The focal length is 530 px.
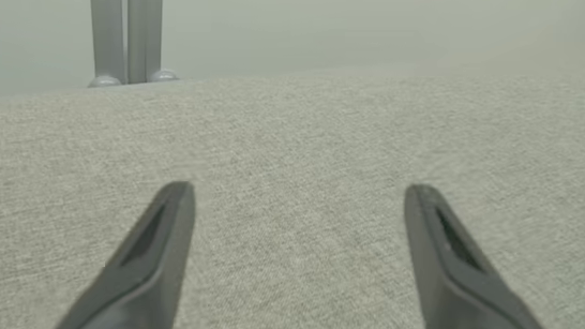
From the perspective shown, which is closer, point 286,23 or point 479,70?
point 479,70

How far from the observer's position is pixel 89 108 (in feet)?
0.911

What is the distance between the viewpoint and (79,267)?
17.1 centimetres

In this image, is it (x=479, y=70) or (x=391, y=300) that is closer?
(x=391, y=300)

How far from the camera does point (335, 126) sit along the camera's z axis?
0.287 meters

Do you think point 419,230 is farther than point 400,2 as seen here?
No

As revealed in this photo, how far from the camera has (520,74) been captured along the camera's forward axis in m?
0.432

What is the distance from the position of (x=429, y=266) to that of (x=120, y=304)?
0.166ft

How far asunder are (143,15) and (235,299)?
19.43 inches

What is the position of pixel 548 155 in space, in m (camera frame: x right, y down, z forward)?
(0.143, -0.005, 0.294)

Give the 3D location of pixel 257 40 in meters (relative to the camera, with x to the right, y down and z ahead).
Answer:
(-0.045, -0.162, 0.677)

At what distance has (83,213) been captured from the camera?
0.634 ft

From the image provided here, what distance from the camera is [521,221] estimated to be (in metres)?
0.234

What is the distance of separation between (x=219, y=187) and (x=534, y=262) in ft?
0.433

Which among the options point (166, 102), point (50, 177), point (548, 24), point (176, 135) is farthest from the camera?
point (548, 24)

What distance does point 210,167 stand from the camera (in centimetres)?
23.3

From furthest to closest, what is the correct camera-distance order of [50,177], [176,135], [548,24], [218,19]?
[548,24] > [218,19] > [176,135] > [50,177]

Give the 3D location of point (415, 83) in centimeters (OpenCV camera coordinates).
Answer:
(8.8, -5.9, 37.7)

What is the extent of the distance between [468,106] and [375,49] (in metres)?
0.461

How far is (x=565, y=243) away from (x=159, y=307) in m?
0.200

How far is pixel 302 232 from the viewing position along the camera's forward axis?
0.667 feet

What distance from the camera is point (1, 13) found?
51.5cm

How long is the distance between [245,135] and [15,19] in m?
0.392
